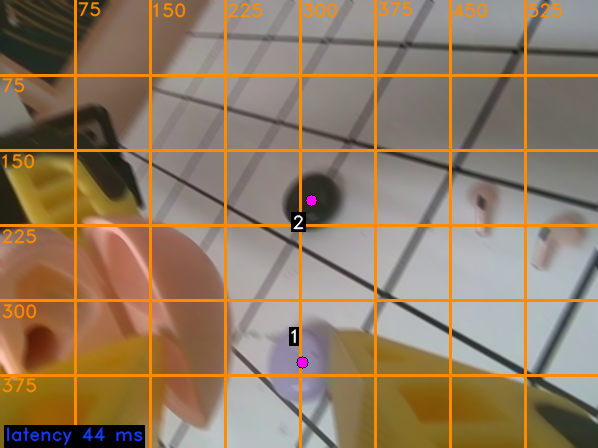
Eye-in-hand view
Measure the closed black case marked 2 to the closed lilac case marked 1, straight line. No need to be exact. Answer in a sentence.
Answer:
It's about 5 inches.
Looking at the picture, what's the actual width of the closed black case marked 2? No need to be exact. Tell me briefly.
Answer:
About 2 inches, judging by the image.
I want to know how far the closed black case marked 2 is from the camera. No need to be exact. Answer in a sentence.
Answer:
It's about 16 inches away.
